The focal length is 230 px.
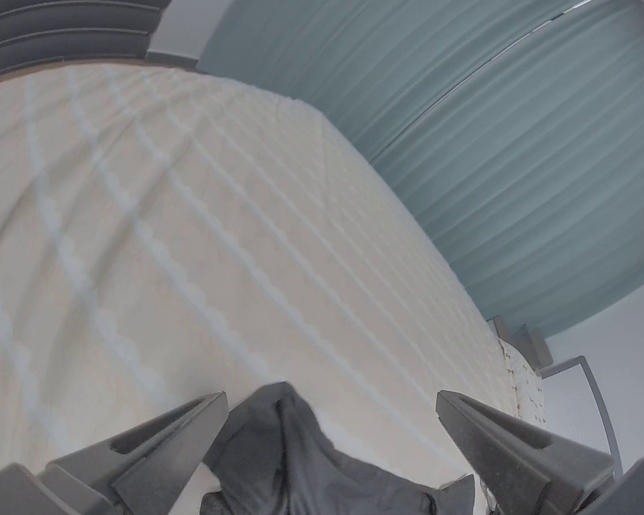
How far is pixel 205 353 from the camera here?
16.7 centimetres

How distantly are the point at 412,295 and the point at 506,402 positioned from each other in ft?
2.270

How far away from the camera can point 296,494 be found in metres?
0.122

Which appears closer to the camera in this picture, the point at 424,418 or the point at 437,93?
the point at 424,418

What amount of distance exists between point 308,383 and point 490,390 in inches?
29.25

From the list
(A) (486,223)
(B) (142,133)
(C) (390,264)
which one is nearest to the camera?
(B) (142,133)

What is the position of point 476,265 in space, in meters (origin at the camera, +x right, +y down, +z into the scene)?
(0.949, 0.030, 1.232)

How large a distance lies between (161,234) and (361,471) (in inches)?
12.54

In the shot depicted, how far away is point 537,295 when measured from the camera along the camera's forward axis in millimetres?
1127

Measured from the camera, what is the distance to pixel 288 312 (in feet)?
0.819

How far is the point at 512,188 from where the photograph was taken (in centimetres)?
99.4

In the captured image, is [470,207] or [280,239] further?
[470,207]

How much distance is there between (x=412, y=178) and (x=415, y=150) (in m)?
0.158

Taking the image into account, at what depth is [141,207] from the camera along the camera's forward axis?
196 millimetres

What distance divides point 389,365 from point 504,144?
130.8cm

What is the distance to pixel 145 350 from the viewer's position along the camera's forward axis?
136 millimetres

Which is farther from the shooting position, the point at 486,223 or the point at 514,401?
the point at 486,223

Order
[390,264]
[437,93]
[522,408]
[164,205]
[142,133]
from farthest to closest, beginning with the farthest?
[437,93] > [522,408] > [390,264] > [142,133] > [164,205]

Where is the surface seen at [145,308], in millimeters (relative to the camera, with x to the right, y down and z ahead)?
(-143, 37, 153)

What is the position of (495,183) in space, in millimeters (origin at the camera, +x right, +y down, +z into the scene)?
(933, -430, 1028)

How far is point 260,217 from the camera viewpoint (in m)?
0.308

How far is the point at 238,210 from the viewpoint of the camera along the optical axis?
0.287 meters

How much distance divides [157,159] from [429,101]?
4.272 ft
